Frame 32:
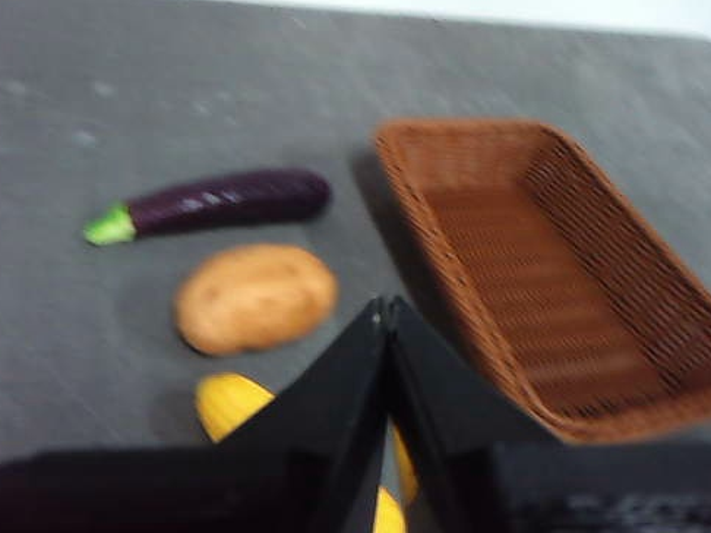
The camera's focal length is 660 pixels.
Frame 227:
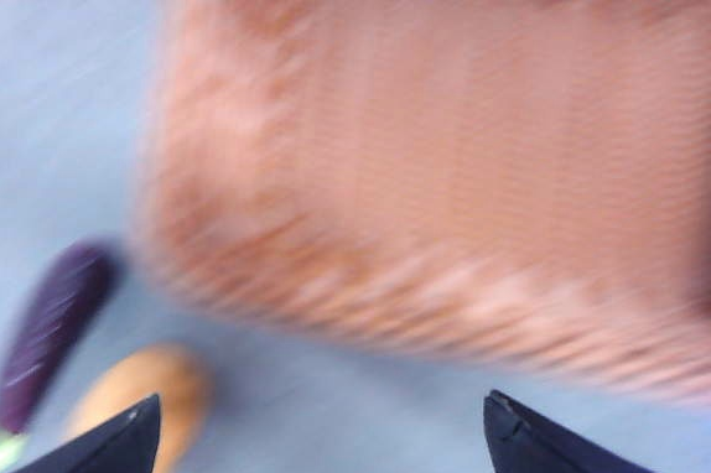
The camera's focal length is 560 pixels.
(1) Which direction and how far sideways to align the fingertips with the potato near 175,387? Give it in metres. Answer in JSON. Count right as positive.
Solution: {"right_m": -0.084}
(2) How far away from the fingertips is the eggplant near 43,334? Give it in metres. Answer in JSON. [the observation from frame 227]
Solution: {"value_m": 0.293}
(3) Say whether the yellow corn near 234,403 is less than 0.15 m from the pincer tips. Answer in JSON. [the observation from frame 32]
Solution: {"value": false}
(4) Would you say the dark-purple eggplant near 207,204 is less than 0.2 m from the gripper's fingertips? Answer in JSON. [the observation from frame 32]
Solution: {"value": false}
